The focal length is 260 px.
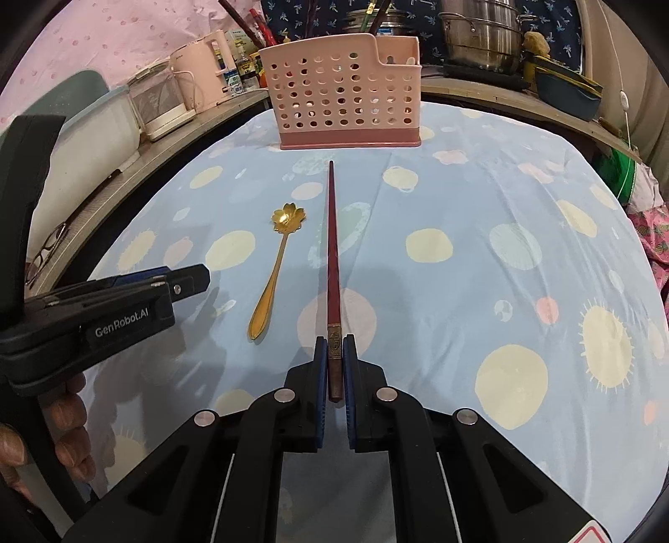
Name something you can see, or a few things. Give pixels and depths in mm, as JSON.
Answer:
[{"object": "gold spoon", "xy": [276, 267], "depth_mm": 183}, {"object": "dark red chopstick", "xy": [333, 251], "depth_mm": 170}, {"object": "pink perforated plastic caddy", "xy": [342, 96], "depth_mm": 243}, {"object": "worktop", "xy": [480, 201], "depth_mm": 196}]

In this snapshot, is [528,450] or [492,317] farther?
[492,317]

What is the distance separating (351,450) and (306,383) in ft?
0.172

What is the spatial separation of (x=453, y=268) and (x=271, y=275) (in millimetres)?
124

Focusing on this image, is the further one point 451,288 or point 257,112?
point 257,112

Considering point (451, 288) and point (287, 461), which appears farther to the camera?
point (451, 288)

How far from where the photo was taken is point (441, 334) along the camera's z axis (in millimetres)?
134

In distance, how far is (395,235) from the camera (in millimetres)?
184

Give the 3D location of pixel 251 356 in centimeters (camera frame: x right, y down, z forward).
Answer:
(-5.0, 4.5, 14.3)

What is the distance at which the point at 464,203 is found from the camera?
0.644 feet

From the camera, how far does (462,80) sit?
52.7cm

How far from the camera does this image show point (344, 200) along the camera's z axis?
0.219 meters

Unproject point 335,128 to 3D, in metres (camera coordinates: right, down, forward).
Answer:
(-0.002, -0.186, 0.278)

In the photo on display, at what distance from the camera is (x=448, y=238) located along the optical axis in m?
0.175

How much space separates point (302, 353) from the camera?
14.0 centimetres

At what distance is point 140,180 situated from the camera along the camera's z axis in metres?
0.320

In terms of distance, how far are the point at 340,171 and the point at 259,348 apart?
192mm

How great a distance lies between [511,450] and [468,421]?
17 millimetres
